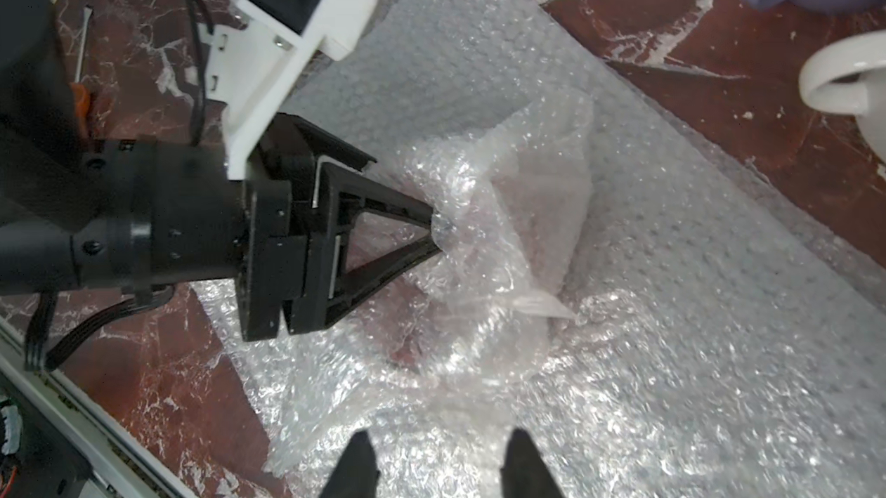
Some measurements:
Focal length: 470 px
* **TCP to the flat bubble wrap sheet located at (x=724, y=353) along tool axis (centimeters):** 12.1
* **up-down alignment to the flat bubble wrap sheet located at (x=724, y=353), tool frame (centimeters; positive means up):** -9.4
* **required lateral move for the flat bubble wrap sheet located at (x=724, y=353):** right
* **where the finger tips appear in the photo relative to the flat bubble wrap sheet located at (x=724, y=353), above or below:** below
